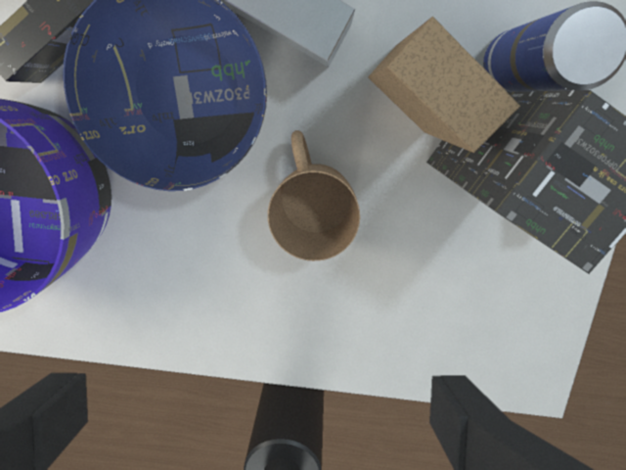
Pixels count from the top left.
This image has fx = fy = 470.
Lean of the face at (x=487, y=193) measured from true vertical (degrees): 0
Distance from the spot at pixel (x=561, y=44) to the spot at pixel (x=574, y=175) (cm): 10.0
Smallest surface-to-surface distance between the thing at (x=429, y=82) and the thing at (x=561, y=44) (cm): 3.4
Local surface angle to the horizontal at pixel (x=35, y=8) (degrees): 0
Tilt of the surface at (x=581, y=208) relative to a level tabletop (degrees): 0
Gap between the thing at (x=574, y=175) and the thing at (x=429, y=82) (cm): 1.2
